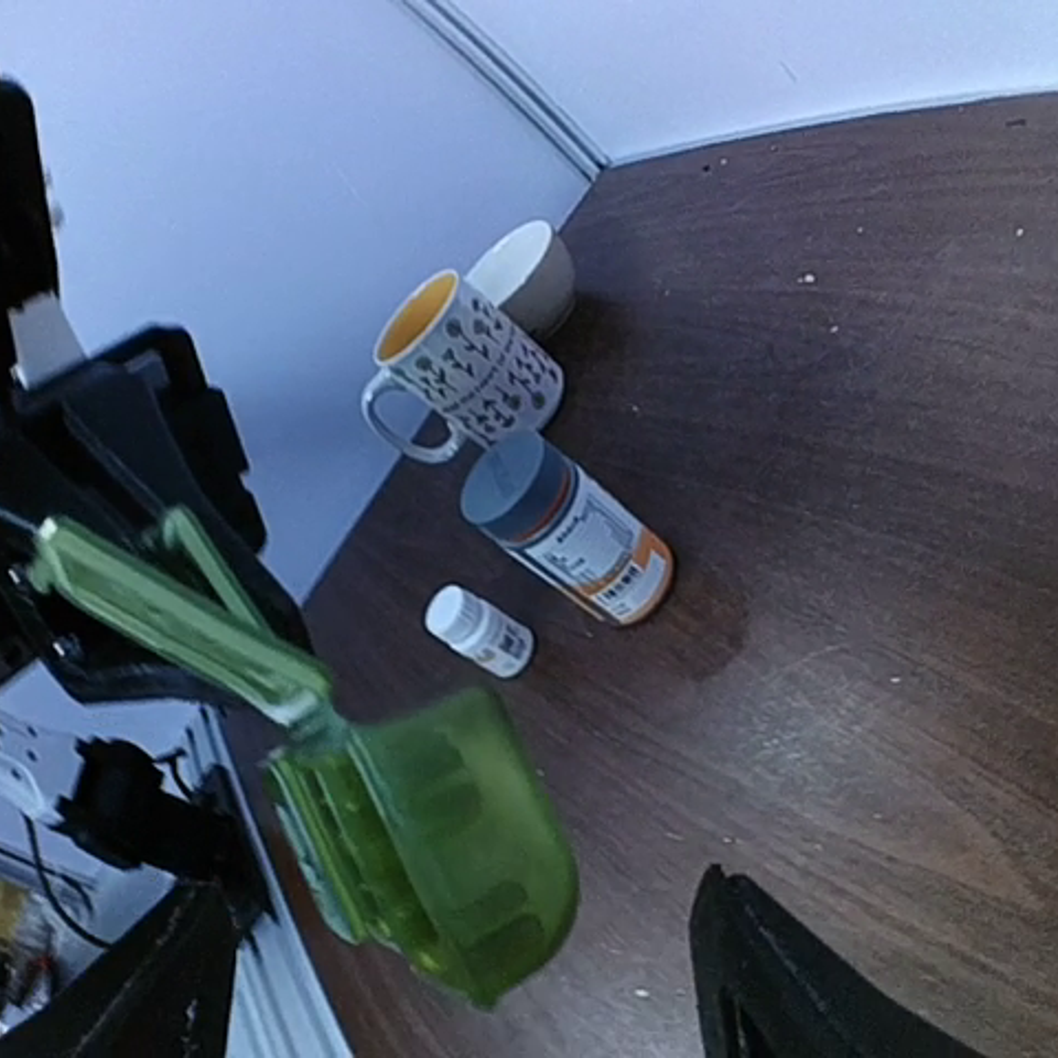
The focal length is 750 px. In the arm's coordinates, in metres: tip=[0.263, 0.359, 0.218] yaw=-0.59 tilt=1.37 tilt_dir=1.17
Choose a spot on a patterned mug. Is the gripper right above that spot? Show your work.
Patterned mug: pixel (450, 347)
Where the gripper would land: (887, 1013)
Offset right in the image ≈ -0.085 m
Offset up in the image ≈ 0.418 m
Image right, in the arm's axes = (cos(yaw), sin(yaw)) = (cos(-0.59), sin(-0.59)) = (0.831, -0.556)
Image up, in the arm's axes = (-sin(yaw), cos(yaw)) = (0.556, 0.831)
Move = offset right × image right + offset up × image up = -0.085 × (0.831, -0.556) + 0.418 × (0.556, 0.831) = (0.162, 0.395) m
Goal = tip + move = (0.263, 0.359) + (0.162, 0.395) = (0.425, 0.754) m
Length of the move = √(0.162² + 0.395²) = 0.427 m
Lined up (within 0.02 m)? 0.427 ≥ 0.02, so no
